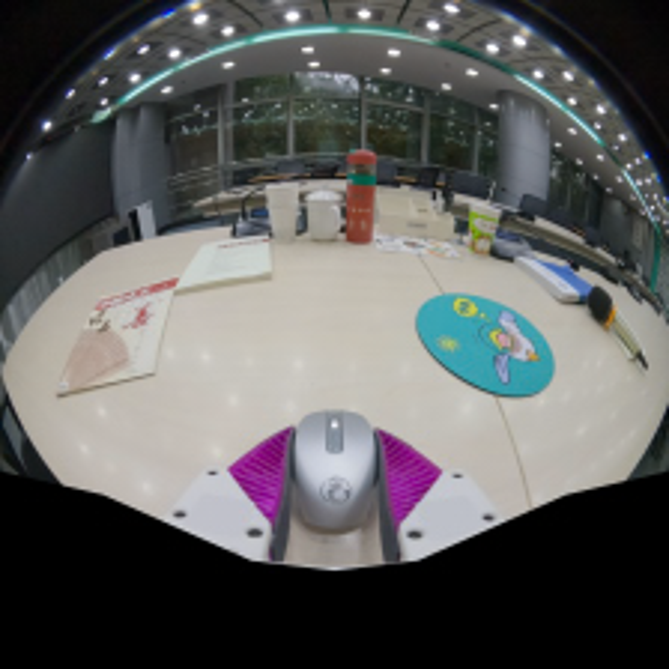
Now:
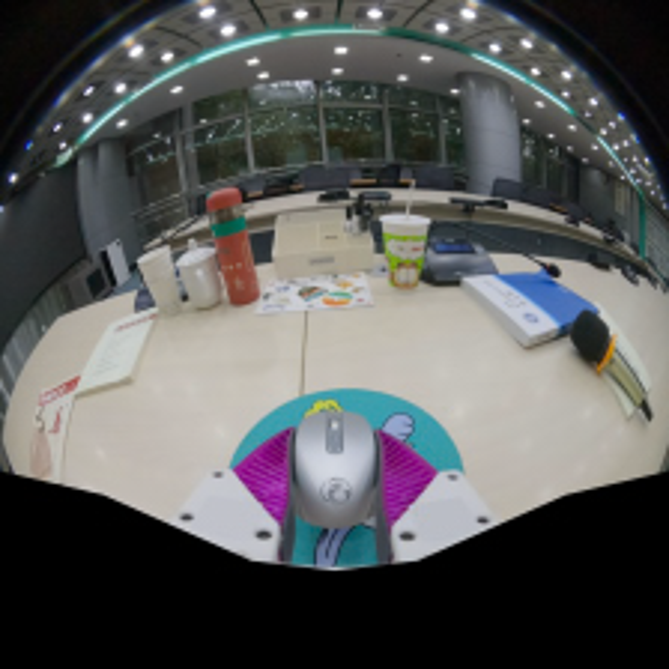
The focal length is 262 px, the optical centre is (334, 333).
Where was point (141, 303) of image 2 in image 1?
[244, 230]
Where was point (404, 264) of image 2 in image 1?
[483, 236]
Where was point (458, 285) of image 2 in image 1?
[512, 262]
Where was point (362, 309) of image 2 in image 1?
[457, 260]
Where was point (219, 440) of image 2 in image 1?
[397, 312]
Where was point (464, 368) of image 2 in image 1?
[530, 301]
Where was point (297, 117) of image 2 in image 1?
[335, 109]
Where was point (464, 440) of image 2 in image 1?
[542, 331]
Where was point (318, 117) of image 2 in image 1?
[359, 112]
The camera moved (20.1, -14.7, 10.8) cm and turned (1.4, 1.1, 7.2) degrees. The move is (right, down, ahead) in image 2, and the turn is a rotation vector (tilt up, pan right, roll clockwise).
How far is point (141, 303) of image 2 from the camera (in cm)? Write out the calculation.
In image 1: (244, 230)
Lens distortion: too large to triangulate
Depth ≈ 51.4 cm
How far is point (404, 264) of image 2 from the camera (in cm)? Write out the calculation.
In image 1: (483, 236)
Lens distortion: too large to triangulate
Depth ≈ 43.7 cm
